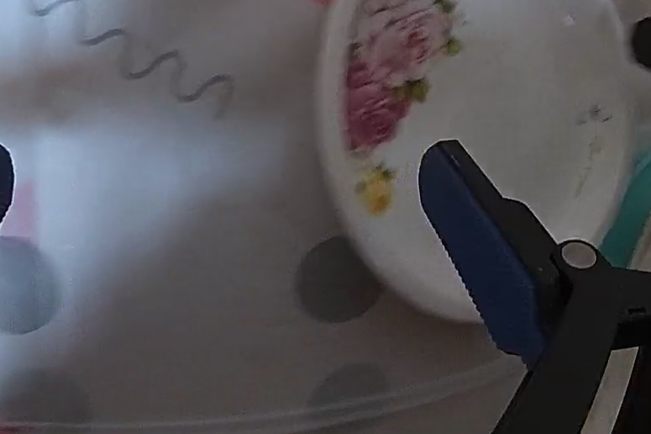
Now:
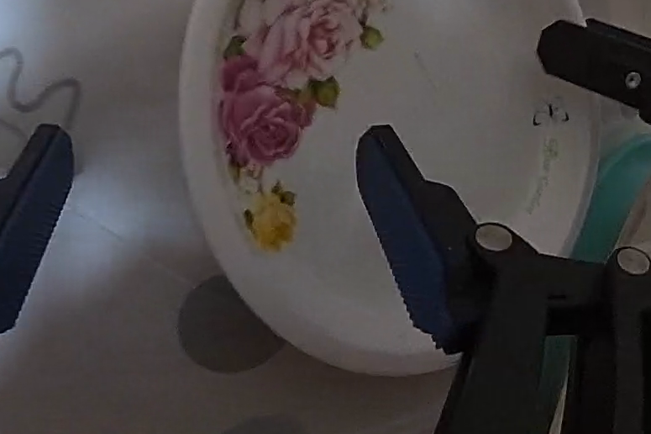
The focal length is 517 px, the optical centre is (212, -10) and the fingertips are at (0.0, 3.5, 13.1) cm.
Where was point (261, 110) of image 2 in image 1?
[370, 102]
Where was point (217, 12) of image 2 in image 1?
[345, 28]
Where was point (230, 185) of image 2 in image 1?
[349, 163]
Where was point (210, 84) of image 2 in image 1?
[339, 84]
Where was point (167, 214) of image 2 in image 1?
[299, 186]
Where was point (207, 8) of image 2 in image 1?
[339, 26]
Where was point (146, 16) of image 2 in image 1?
[282, 27]
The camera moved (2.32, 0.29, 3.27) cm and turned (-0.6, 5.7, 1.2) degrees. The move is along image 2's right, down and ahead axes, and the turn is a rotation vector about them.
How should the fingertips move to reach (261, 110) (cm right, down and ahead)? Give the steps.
In image 1: (370, 102)
Lens distortion: too large to triangulate
Estimated depth ≈ 13.3 cm
Right of the camera = (x − centre x) × depth / focal length = (261 − 212) × 13.3 / 517 = 1.3 cm
Down from the camera = (y − centre y) × depth / focal length = (110 − (-10)) × 13.3 / 517 = 3.1 cm
From the fingertips = (right, down, depth) − fingertips = (1.3, 3.1, 13.3) − (0.0, 3.5, 13.1) = (1.3, -0.4, 0.2) cm
If I closed now, would that point be between the fingertips? yes
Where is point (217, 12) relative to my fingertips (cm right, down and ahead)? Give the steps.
In image 1: (345, 28)
Lens distortion: small
With the camera's turn undone = (345, 28) rotated by (0.6, -5.7, -1.2) degrees = (292, 20)
Disparity in x = 292 − 217 = 75 px
Pixels from centre = 292 − 212 = 80 px
Depth = (focal length × move right − pixels from centre × move ahead) / disparity = (517 × 2.32 − 80 × 3.27) / 75 = (1199.44 − 261.6) / 75 = 937.84 / 75 = 12.5 cm
Right of the camera = (x − centre x) × depth / focal length = (217 − 212) × 12.5 / 517 = 0.1 cm
Down from the camera = (y − centre y) × depth / focal length = (12 − (-10)) × 12.5 / 517 = 0.5 cm
From the fingertips = (right, down, depth) − fingertips = (0.1, 0.5, 12.5) − (0.0, 3.5, 13.1) = (0.1, -3.0, -0.6) cm
If I closed now, would that point be between the fingertips? no
